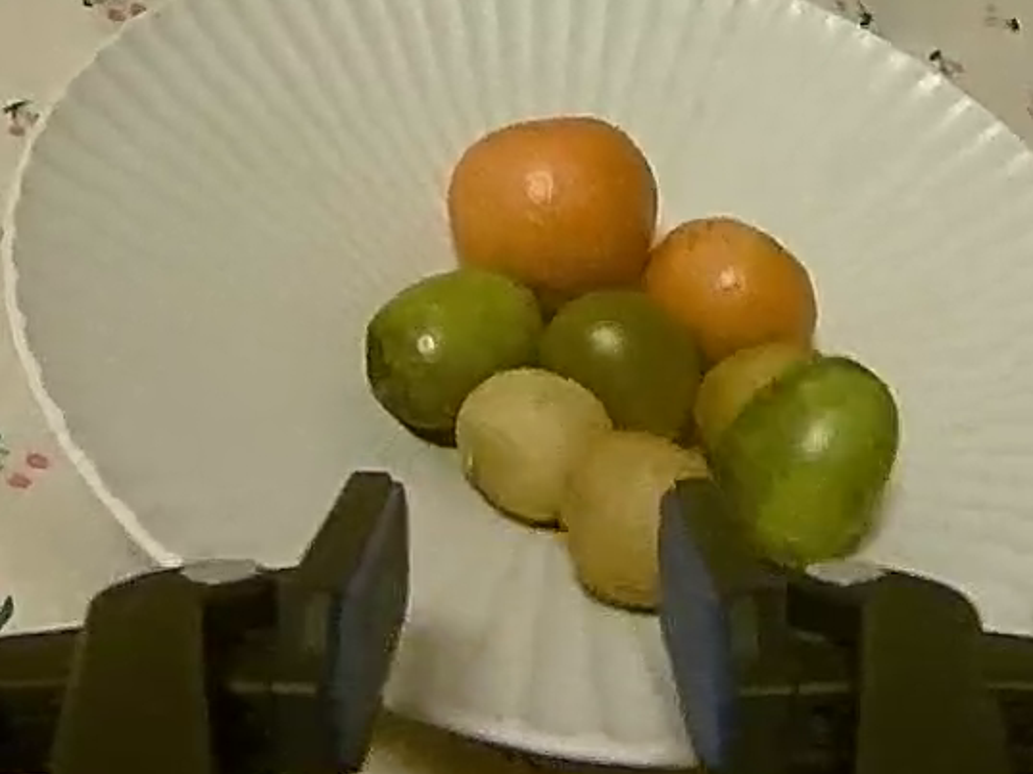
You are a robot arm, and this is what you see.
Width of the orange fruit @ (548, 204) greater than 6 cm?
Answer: Nope
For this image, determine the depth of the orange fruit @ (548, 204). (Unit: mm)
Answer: 268 mm
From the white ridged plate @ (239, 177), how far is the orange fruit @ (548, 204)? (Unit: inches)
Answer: 2.4 in
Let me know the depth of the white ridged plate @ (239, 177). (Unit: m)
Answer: 0.275 m
